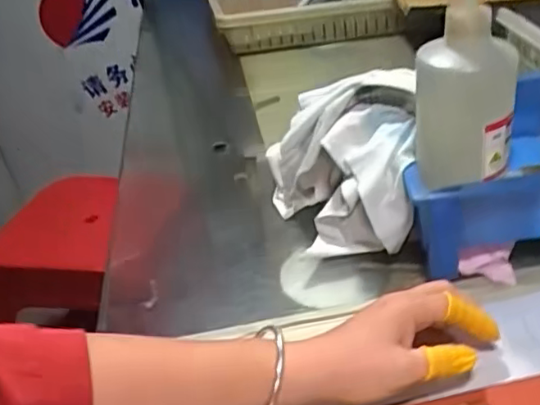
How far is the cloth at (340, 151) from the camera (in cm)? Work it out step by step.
Edges: (340, 79), (339, 255)
Physical size ≈ 15.5 cm
Size in pixels = sqrt((340 - 339)^2 + (255 - 79)^2) = 176 px
Focal length ≈ 610 px
Depth = focal length * physical size / size in pixels = 610 * 15.5 / 176 = 53.7 cm
